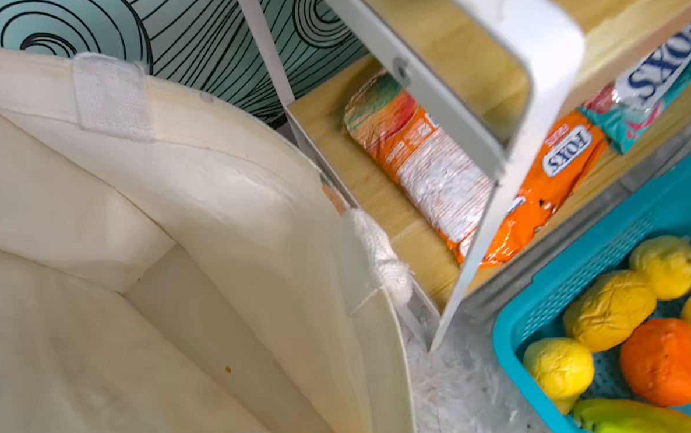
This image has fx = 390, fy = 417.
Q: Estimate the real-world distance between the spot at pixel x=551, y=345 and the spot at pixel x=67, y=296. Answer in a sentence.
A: The Euclidean distance from the spot at pixel x=551, y=345 to the spot at pixel x=67, y=296 measures 17.0 in.
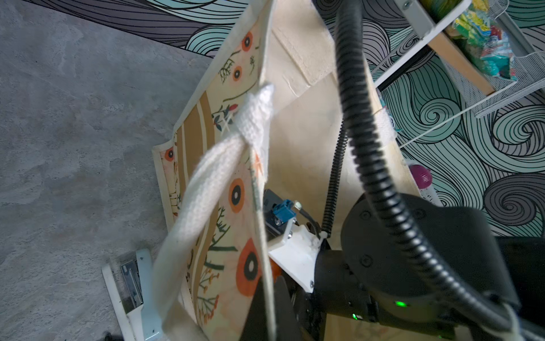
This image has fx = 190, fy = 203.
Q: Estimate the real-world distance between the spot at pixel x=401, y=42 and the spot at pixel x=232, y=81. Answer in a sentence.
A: The Euclidean distance from the spot at pixel x=401, y=42 to the spot at pixel x=232, y=81 measures 30.9 in.
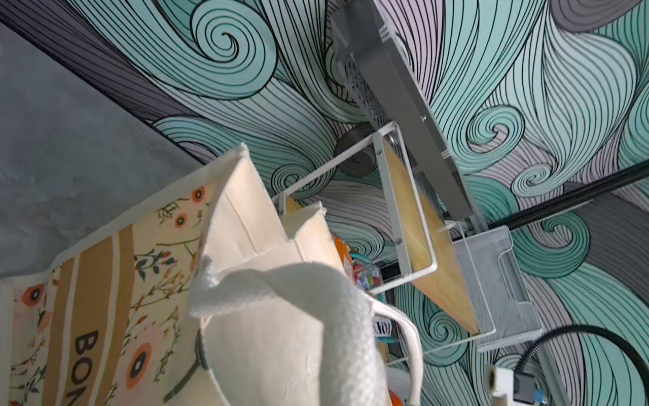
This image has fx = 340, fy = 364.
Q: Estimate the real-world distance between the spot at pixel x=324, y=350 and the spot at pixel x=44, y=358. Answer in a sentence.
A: The Euclidean distance from the spot at pixel x=324, y=350 to the spot at pixel x=44, y=358 measures 13.1 in.
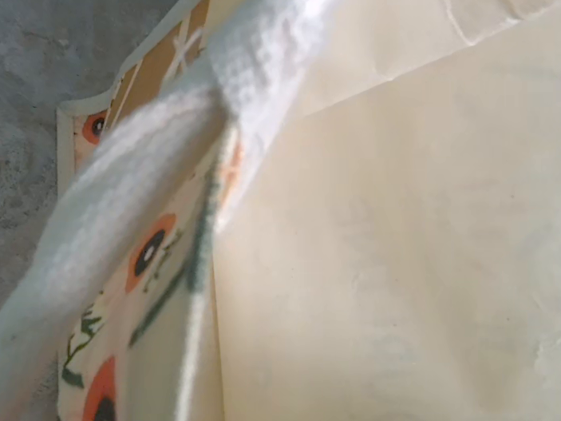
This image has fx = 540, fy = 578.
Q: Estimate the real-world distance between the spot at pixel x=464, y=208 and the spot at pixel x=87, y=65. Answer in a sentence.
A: The Euclidean distance from the spot at pixel x=464, y=208 to the spot at pixel x=87, y=65 measures 10.3 in.
